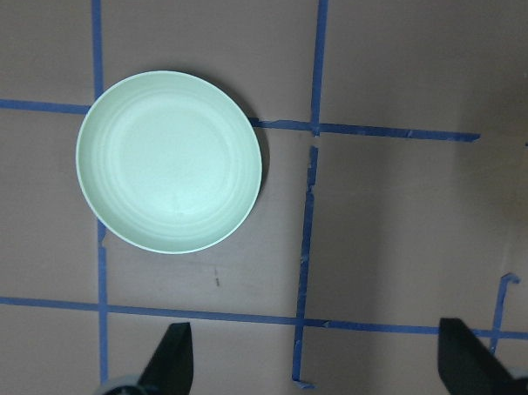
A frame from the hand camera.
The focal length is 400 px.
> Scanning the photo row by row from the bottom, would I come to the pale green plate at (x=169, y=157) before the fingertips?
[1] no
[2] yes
[1] no
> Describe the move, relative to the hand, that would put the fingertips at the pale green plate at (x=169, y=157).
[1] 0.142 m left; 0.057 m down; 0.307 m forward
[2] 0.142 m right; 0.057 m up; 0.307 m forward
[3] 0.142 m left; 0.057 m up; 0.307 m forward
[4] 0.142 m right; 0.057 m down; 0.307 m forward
[3] 0.142 m left; 0.057 m up; 0.307 m forward
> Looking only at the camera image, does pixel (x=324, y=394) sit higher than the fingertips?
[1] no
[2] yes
[1] no
